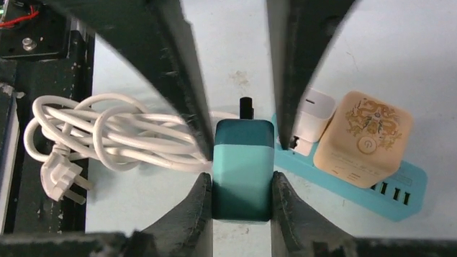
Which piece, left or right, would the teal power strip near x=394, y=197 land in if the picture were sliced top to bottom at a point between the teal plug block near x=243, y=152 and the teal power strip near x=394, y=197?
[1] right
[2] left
1
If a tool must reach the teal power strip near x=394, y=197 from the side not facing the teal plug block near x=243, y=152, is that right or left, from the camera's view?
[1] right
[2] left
1
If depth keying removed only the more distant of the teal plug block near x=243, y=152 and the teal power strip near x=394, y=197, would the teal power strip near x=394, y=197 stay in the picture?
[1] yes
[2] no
2
